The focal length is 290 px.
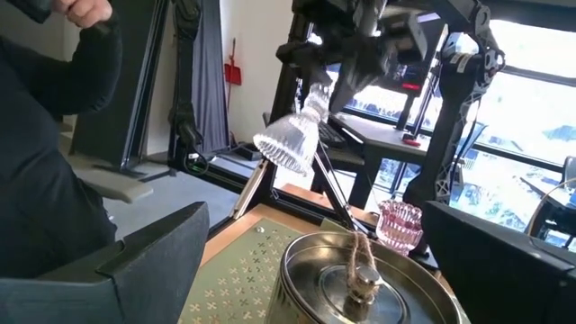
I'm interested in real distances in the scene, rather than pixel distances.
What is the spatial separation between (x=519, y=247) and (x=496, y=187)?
3895 mm

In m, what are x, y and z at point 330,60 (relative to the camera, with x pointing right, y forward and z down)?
(0.045, 0.358, -0.124)

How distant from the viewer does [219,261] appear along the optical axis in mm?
252

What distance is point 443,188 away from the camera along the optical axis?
1.876 feet

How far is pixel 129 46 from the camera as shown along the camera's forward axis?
2.308 metres

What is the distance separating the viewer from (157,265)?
7.2cm

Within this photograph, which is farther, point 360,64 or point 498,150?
point 498,150

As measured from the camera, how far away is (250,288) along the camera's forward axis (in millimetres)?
233

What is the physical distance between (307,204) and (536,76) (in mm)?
3560

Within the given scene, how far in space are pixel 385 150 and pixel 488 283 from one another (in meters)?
1.071

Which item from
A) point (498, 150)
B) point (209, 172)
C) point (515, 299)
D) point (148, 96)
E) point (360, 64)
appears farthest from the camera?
point (498, 150)

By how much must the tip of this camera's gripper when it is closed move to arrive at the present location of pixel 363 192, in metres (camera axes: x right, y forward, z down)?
(0.261, 1.040, 0.099)

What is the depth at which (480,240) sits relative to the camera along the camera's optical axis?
0.079m

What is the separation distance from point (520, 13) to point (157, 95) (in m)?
3.583

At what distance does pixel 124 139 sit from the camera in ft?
7.889

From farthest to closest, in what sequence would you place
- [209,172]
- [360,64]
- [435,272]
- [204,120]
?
[204,120] > [209,172] > [435,272] > [360,64]

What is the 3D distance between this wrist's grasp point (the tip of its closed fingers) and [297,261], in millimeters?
39

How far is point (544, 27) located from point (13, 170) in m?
4.028

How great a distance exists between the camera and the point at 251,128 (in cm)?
353.6

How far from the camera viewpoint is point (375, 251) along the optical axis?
0.150 meters

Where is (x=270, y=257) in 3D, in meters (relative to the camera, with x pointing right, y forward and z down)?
(-0.022, 0.276, 0.090)

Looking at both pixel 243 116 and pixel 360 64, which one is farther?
pixel 243 116

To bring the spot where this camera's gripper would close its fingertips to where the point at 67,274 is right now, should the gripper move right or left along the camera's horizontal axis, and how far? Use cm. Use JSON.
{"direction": "left", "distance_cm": 5.6}

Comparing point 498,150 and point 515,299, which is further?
point 498,150

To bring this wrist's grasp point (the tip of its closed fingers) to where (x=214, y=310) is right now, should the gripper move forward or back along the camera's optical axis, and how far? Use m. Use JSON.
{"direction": "forward", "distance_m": 0.093}

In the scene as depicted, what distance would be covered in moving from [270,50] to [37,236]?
10.297ft

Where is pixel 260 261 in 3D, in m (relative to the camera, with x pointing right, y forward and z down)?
(-0.031, 0.267, 0.091)
